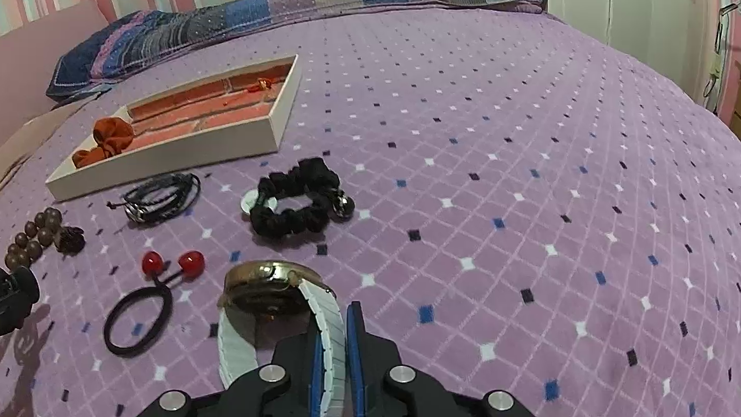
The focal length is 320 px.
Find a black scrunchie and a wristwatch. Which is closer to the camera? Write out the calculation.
Black scrunchie: at (310, 178), depth ≈ 20.8 cm
Wristwatch: at (272, 288), depth ≈ 11.9 cm
Compare the depths: 11.9 < 20.8
Closer to the camera: wristwatch
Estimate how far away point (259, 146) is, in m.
0.27
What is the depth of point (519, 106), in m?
0.29
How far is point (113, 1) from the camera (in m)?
1.20
